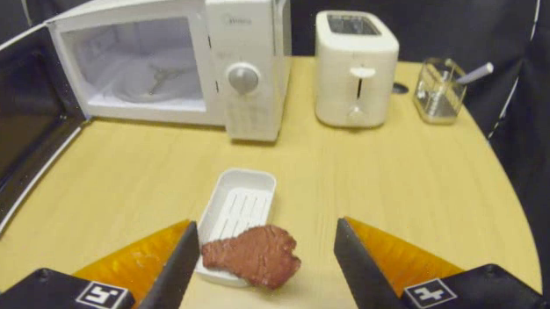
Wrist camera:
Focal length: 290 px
the surface at (210, 256) distance from lens: 10 inches
camera range to the surface at (95, 79): 19 inches
the surface at (92, 283) z distance from camera: 3 inches
deeper of the surface at (54, 137) and the surface at (176, 275): The surface at (54, 137)
straight-line distance the surface at (210, 256) to the surface at (92, 283): 7 inches
lens-to-surface at (99, 150) distance: 17 inches
range to the surface at (418, 141): 17 inches
